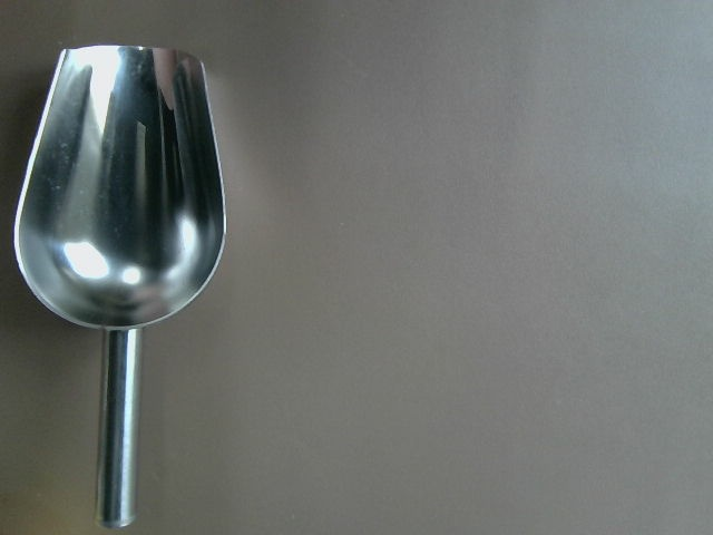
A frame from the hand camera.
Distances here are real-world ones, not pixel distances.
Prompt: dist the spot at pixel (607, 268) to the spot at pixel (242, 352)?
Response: Straight-line distance, the spot at pixel (607, 268) to the spot at pixel (242, 352): 8.9 inches.

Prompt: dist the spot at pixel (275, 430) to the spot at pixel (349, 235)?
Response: Straight-line distance, the spot at pixel (275, 430) to the spot at pixel (349, 235): 4.9 inches.

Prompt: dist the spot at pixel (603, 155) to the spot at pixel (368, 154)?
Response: Straight-line distance, the spot at pixel (603, 155) to the spot at pixel (368, 154): 5.5 inches.

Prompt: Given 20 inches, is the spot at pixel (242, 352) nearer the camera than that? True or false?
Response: True

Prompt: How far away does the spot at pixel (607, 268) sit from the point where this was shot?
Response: In this image, the depth of the spot at pixel (607, 268) is roughly 12.4 inches.

